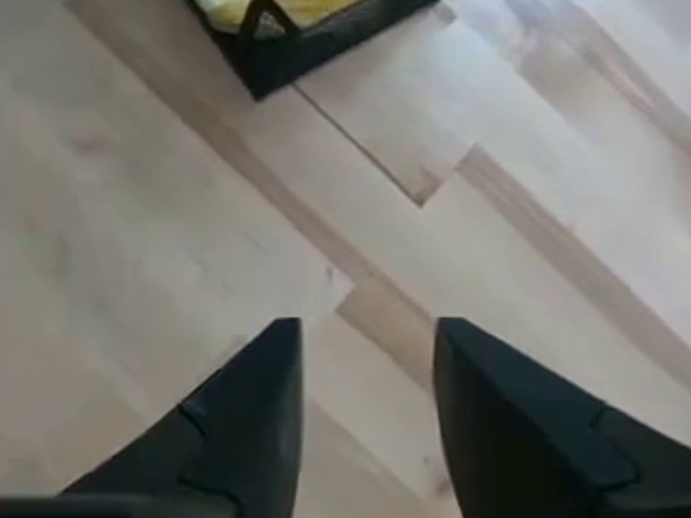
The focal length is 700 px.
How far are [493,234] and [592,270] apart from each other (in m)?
0.049

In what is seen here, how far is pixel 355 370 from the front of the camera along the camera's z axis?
10.25 inches

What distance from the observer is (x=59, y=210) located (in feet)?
0.784

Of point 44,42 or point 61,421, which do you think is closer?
point 61,421

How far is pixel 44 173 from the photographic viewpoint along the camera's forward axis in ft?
0.787

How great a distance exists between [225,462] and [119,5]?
0.245m

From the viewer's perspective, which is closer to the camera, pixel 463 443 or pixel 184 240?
pixel 463 443

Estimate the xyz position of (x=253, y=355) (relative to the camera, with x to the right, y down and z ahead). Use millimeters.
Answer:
(-12, 12, 90)

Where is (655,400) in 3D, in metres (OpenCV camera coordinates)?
(0.130, 0.059, 0.301)

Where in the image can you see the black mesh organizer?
(353,18)

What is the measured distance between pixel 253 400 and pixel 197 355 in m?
0.172

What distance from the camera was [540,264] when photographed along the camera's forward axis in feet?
0.983

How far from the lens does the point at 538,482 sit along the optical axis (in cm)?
7.1

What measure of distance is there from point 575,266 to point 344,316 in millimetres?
108

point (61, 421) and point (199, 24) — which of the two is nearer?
point (61, 421)

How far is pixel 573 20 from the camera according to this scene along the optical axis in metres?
0.342

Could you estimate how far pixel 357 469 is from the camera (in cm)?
25.1

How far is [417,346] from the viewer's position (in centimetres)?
27.1
